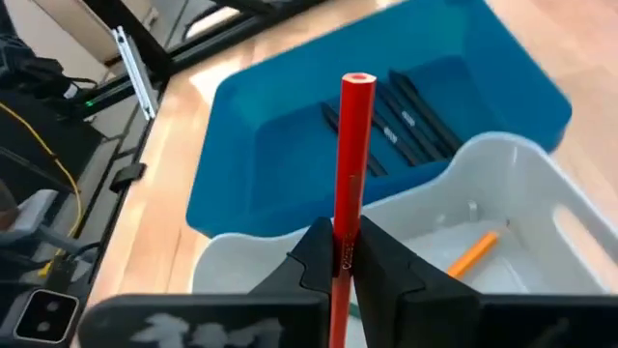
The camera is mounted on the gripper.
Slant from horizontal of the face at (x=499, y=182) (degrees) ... 84 degrees
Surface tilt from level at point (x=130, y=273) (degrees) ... 0 degrees
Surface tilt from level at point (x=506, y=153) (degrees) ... 64 degrees
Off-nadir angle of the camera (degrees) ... 43 degrees
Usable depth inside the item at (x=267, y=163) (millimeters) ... 64 mm
